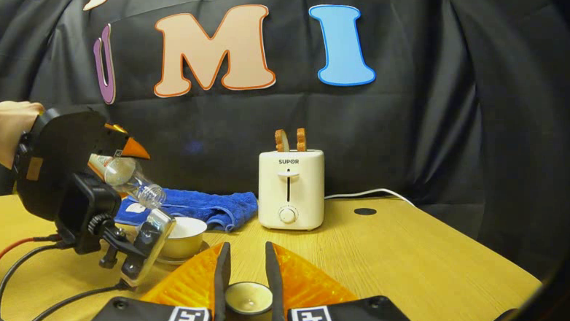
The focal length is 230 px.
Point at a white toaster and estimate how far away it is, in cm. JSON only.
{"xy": [290, 169], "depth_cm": 40.1}
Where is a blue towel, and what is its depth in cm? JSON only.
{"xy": [225, 211], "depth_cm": 43.2}
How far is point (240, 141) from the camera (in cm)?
64.9
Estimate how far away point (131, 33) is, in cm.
68.3
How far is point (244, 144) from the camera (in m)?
0.65
